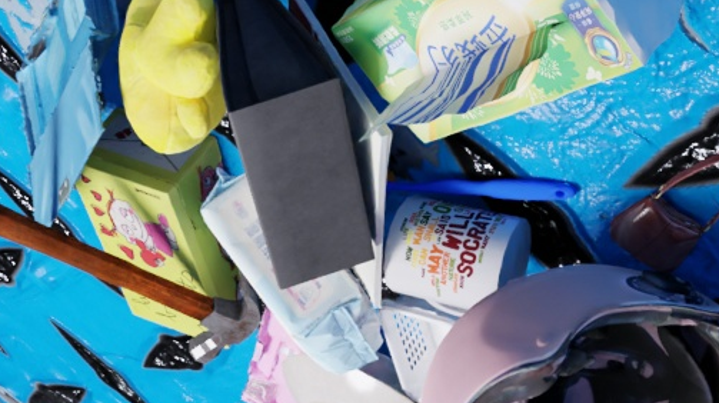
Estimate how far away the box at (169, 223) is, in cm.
121.1
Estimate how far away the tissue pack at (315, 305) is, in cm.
108.6
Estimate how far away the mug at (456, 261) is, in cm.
99.6
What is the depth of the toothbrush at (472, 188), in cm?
97.9
